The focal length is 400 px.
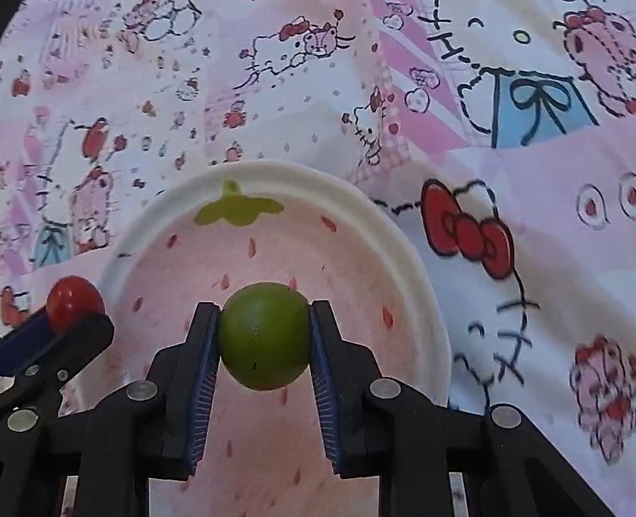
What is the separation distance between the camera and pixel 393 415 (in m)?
0.07

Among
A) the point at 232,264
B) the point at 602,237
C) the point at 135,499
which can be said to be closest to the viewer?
the point at 135,499

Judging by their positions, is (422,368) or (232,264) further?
(232,264)

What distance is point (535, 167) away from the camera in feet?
0.47

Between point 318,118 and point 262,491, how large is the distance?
18.7 cm

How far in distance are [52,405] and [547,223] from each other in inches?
7.79

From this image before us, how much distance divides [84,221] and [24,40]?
270 mm

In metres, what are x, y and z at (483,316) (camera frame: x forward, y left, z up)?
(0.151, -0.066, -0.024)

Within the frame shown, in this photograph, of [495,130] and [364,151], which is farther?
[364,151]

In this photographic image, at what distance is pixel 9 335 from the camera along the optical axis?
150 millimetres

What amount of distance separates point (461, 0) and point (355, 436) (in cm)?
20.6

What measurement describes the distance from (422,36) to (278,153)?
97 mm

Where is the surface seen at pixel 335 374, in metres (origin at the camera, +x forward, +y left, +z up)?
(0.089, -0.004, -0.026)

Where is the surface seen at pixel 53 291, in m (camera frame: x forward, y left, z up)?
(0.165, 0.126, -0.019)

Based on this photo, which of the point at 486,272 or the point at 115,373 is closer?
the point at 486,272

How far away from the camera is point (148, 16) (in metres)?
0.29

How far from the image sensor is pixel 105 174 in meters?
0.24

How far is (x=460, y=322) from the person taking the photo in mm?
155

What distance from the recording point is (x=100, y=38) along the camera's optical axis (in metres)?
0.30

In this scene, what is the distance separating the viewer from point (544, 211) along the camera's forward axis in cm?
13.8

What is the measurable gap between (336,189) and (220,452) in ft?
0.47

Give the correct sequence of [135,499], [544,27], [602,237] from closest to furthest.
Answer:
1. [135,499]
2. [602,237]
3. [544,27]

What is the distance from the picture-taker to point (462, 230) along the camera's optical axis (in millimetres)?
154
